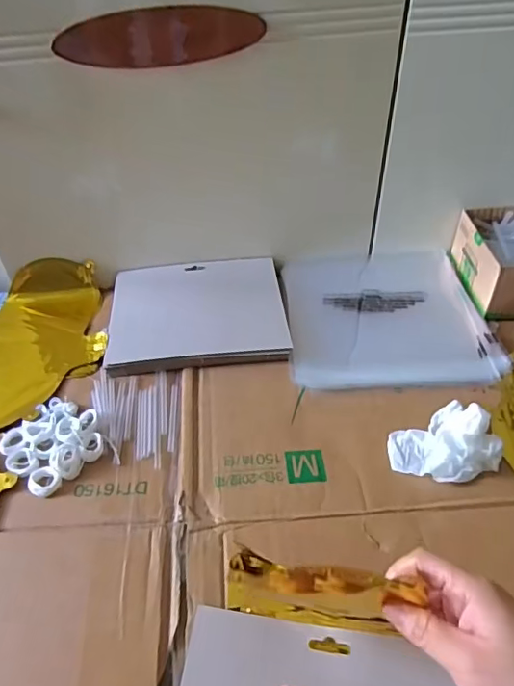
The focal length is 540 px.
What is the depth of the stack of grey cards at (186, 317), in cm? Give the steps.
Edge pixels: (107, 328), (285, 310)
Physical size ≈ 20.4 cm
Size in the image = √((285 − 107)² + (328 − 310)²) = 179 px
Depth = focal length × physical size / size in the image = 540 × 20.4 / 179 = 61.5 cm
